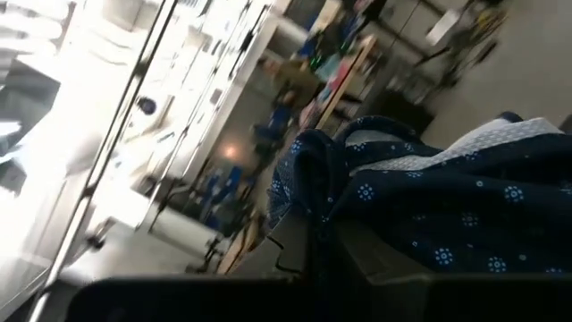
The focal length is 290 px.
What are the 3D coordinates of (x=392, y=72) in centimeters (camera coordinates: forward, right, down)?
(281.3, 101.9, -89.5)

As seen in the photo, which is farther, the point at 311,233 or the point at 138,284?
the point at 311,233

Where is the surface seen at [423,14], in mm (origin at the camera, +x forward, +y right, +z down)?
(3036, 1428, -1577)

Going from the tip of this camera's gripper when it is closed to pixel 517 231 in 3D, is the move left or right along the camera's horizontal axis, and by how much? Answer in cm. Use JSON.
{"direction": "right", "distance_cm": 8.3}

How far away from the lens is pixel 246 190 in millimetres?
3975

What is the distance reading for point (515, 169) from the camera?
130mm

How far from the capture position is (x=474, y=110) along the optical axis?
2206mm

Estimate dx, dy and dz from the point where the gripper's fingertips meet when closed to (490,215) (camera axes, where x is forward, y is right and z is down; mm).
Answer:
(6, 71, 2)

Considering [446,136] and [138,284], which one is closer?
[138,284]

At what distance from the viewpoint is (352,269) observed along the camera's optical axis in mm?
67

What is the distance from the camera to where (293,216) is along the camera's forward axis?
9.1cm

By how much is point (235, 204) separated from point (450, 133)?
2796mm

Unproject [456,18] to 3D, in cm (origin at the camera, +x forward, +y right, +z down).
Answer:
(282.4, 165.6, -143.4)

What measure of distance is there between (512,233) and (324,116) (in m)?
2.786

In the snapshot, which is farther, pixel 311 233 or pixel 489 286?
pixel 311 233

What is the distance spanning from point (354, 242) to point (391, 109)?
2.724m

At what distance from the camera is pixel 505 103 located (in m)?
1.968

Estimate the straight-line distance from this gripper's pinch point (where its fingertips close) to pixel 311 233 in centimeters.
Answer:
2.5

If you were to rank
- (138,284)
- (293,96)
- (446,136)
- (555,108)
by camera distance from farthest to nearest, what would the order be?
(293,96)
(446,136)
(555,108)
(138,284)

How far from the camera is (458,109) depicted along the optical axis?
2.368 meters

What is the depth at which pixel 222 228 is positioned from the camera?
4.142 metres

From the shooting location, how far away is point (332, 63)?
3057mm

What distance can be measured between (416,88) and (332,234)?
3.178 meters

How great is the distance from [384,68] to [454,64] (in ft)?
2.120

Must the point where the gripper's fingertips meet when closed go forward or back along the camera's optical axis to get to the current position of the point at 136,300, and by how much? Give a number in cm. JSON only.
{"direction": "back", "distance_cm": 7.4}

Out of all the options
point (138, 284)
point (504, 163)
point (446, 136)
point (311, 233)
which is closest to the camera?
point (138, 284)

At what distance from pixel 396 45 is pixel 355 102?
0.801 m
